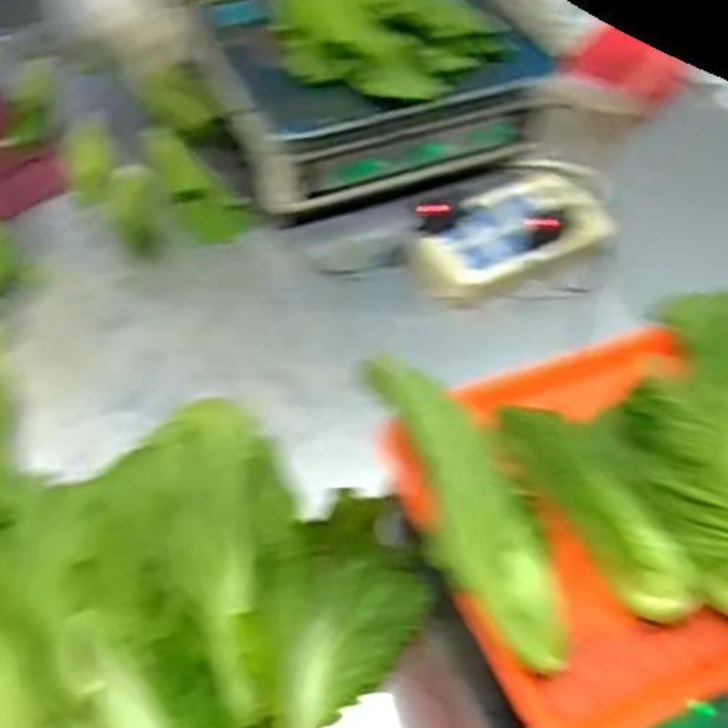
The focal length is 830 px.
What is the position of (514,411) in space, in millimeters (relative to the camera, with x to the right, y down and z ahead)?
(101, 32, 564)

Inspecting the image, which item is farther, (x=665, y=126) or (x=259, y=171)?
(x=665, y=126)

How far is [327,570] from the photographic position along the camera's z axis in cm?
58.5

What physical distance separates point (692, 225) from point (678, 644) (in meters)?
0.73

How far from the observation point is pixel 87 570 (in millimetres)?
525

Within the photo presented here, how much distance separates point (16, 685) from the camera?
0.51m

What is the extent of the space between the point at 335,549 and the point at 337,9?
0.52m

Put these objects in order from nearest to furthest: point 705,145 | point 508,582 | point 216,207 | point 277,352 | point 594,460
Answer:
point 508,582 < point 594,460 < point 277,352 < point 216,207 < point 705,145

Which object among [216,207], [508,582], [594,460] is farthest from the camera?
[216,207]

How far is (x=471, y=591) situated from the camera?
0.48 meters

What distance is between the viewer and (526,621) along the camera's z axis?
0.47m

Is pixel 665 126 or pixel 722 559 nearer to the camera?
pixel 722 559

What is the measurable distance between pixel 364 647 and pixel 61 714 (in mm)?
199

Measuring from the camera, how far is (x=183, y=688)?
1.616 feet

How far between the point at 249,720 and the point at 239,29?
65.4cm

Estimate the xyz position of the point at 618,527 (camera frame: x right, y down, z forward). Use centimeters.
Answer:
(15.1, 9.7, 50.2)

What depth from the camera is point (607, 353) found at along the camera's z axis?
0.60 meters

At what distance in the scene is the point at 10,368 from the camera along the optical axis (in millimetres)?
688

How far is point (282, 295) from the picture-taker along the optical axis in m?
0.78

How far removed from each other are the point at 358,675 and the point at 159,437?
8.78 inches

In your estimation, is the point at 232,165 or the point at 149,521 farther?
the point at 232,165

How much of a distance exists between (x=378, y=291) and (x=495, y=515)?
0.36 meters

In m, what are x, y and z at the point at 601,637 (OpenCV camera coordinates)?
(0.138, 0.159, 0.489)
